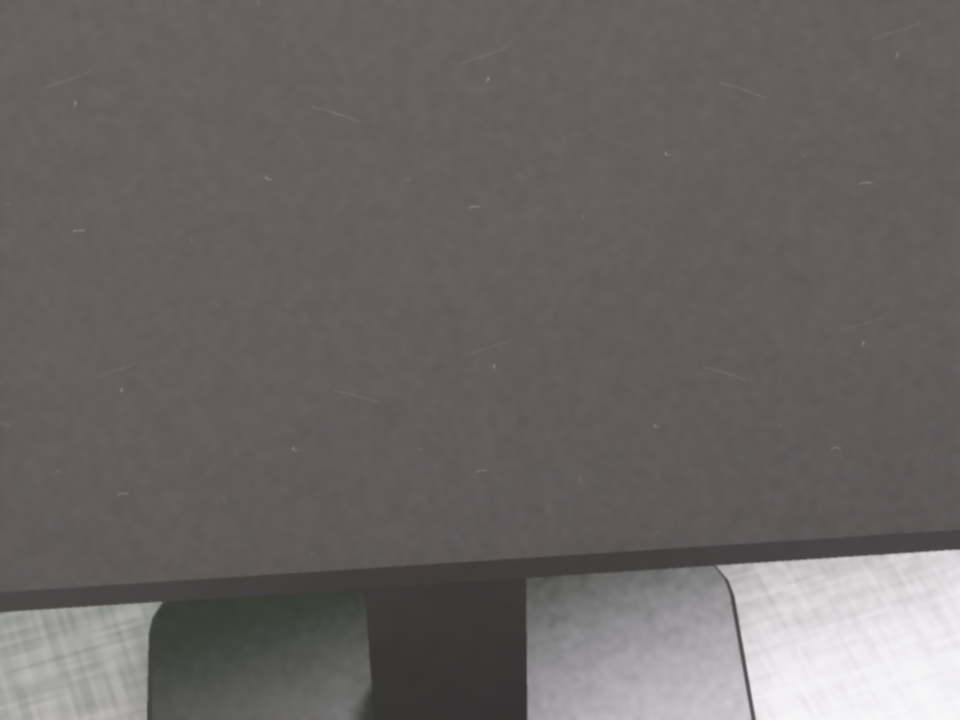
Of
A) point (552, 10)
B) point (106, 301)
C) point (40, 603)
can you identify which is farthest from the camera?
point (40, 603)

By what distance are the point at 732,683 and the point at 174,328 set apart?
0.286 m

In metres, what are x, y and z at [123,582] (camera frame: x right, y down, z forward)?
(-0.117, 0.073, 0.899)

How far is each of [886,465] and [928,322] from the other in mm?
65

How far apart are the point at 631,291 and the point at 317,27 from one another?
0.454 feet

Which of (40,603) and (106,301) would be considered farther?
(40,603)

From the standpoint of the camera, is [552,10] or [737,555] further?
[737,555]

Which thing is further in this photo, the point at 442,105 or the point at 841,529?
the point at 841,529

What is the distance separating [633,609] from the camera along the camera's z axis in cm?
102.2

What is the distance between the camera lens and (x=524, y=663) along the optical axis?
961 mm

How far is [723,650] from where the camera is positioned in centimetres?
100.7

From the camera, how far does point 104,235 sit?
789 mm

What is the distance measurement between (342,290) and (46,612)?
0.284 metres

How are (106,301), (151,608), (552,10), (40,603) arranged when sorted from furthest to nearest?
(151,608)
(40,603)
(106,301)
(552,10)

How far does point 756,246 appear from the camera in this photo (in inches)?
31.89

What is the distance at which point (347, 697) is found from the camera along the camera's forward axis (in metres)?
0.995

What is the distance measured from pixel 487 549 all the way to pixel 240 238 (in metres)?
0.162

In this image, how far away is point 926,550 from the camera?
91.7 cm

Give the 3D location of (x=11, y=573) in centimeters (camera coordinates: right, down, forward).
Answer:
(-15.3, 7.0, 89.2)

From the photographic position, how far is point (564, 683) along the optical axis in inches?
39.29

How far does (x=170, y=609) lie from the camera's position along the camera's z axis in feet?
3.365

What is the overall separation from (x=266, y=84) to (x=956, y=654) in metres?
0.400

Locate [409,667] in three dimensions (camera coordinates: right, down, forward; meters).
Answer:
(-0.025, 0.108, 0.958)
